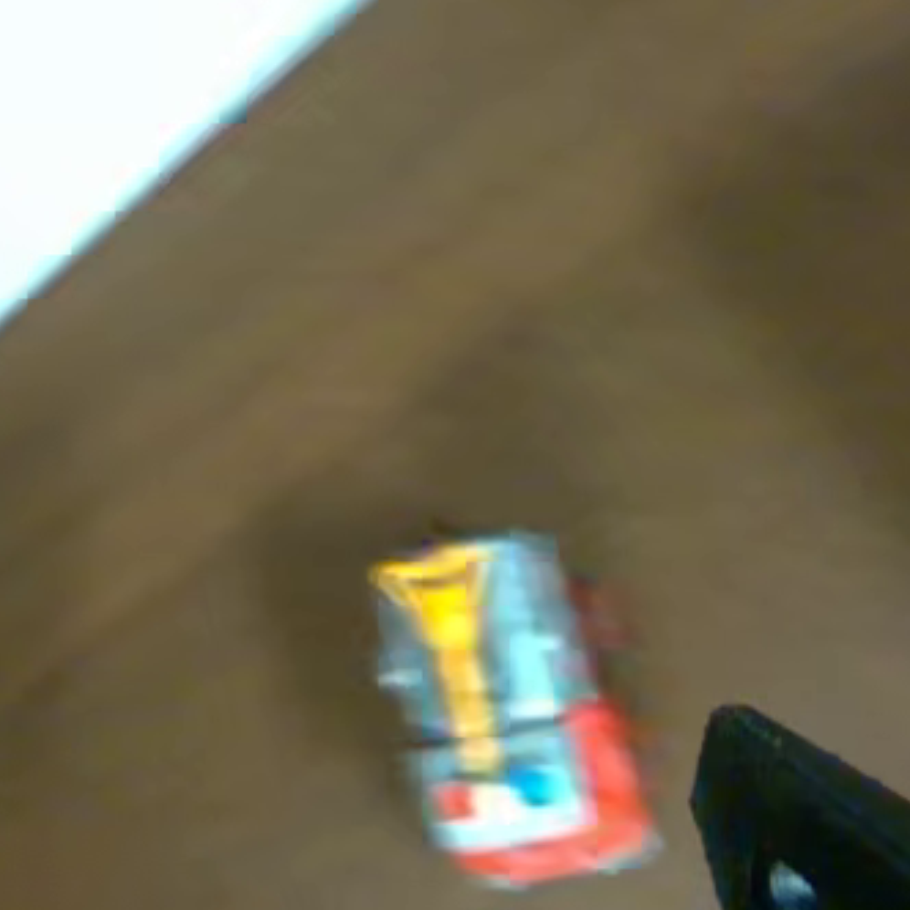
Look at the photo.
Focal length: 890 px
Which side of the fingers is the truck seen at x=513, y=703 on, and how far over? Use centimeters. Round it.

right 5 centimetres

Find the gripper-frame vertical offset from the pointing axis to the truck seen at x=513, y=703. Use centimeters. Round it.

down 9 centimetres

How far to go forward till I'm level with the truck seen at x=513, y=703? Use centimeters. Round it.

roughly 11 centimetres

